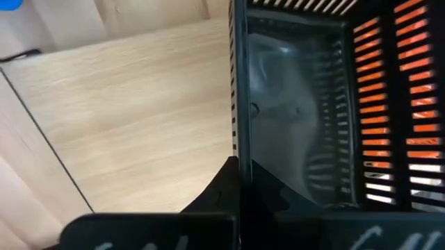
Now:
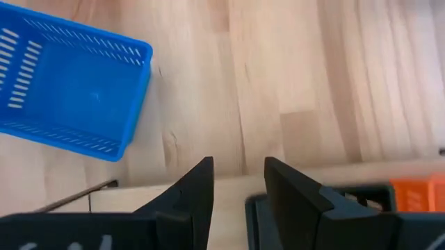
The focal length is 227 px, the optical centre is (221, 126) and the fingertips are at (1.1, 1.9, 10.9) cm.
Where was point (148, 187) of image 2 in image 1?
[88, 47]
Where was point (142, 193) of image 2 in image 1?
[81, 56]
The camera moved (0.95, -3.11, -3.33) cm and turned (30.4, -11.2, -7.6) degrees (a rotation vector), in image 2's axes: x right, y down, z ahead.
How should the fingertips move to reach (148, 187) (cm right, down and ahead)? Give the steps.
Same point in image 1: (88, 47)
Lens distortion: small
Corrected for the turn = (88, 47) rotated by (-30.4, 11.2, 7.6) degrees = (150, 160)
Parallax in y = 160 − 187 = -27 px
Pixels from centre = 160 − 126 = 34 px
Depth = (focal length × move down − pixels from centre × move ahead) / parallax = (227 × (-3.11) − 34 × (-3.33)) / (-27) = (-705.97 − (-113.22)) / (-27) = -592.75 / (-27) = 22.0 cm
Right of the camera = (x − centre x) × depth / focal length = (148 − 221) × 22.0 / 227 = -7.1 cm
Down from the camera = (y − centre y) × depth / focal length = (187 − 126) × 22.0 / 227 = 5.9 cm
Offset = (right, down, depth) − fingertips = (-7.1, 5.9, 22.0) − (1.1, 1.9, 10.9) = (-8.2, 4.0, 11.1) cm
Between the fingers? no
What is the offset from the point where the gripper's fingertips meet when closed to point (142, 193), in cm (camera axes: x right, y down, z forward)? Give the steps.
Same point in image 1: (81, 56)
Lens distortion: small
Corrected for the turn = (81, 56) rotated by (-30.4, 11.2, 7.6) degrees = (142, 167)
Parallax in y = 167 − 193 = -26 px
Pixels from centre = 167 − 126 = 41 px
Depth = (focal length × move down − pixels from centre × move ahead) / parallax = (227 × (-3.11) − 41 × (-3.33)) / (-26) = (-705.97 − (-136.53)) / (-26) = -569.44 / (-26) = 21.9 cm
Right of the camera = (x − centre x) × depth / focal length = (142 − 221) × 21.9 / 227 = -7.6 cm
Down from the camera = (y − centre y) × depth / focal length = (193 − 126) × 21.9 / 227 = 6.5 cm
Offset = (right, down, depth) − fingertips = (-7.6, 6.5, 21.9) − (1.1, 1.9, 10.9) = (-8.7, 4.6, 11.0) cm
Between the fingers? no
